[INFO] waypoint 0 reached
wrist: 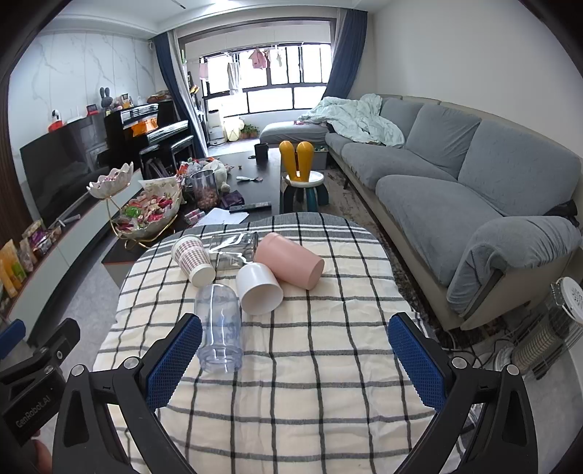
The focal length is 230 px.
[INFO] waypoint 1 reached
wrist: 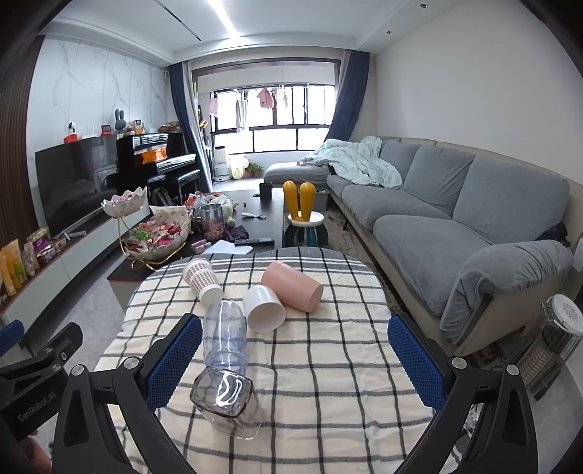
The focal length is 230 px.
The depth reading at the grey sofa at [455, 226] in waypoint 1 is 1.04 m.
